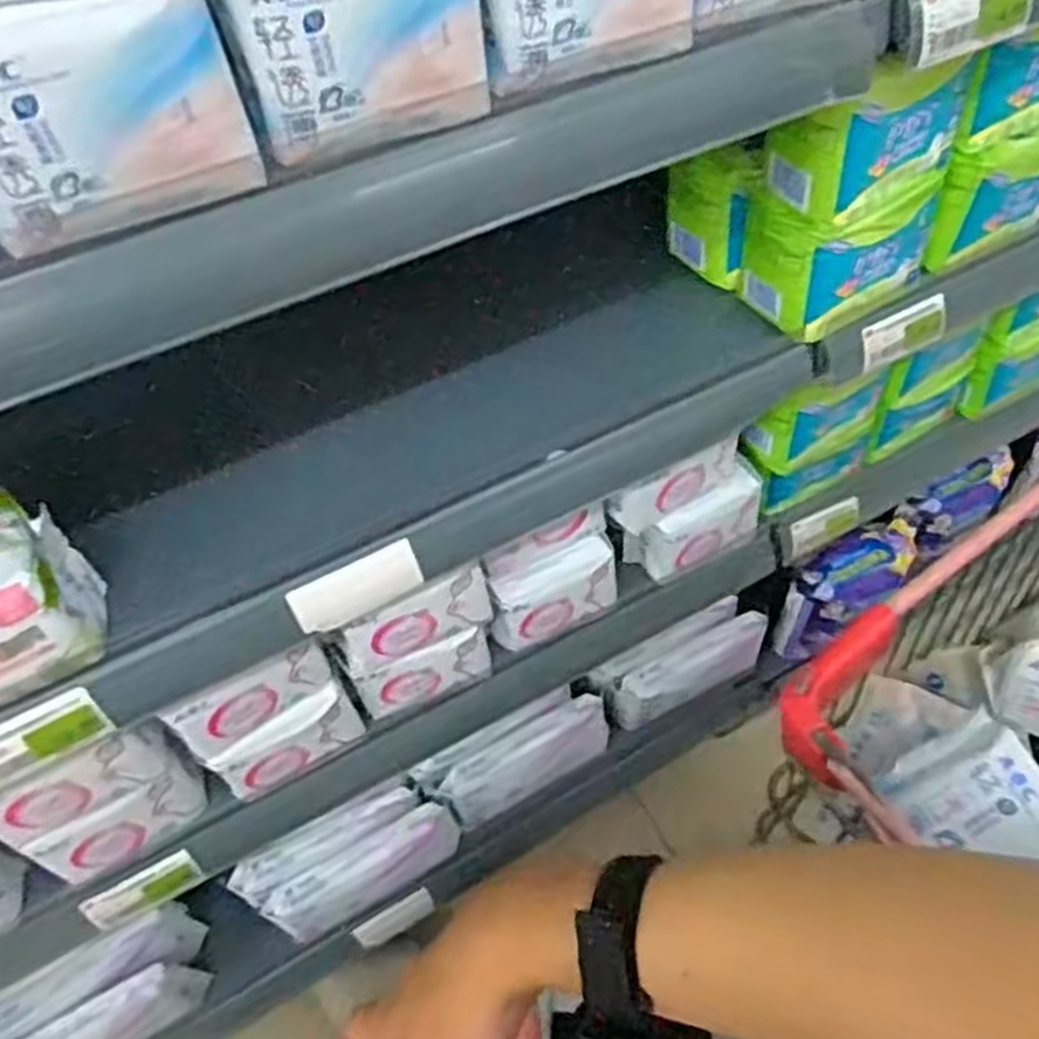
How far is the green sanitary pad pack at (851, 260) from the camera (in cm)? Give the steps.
Endpoints: (742, 260), (922, 260)
Real size ≈ 12.9 cm
Size in the image = 922 - 742 = 180 px
Focal length ≈ 910 px
Distance = focal length · real size / size in the image = 910 · 12.9 / 180 = 65.2 cm
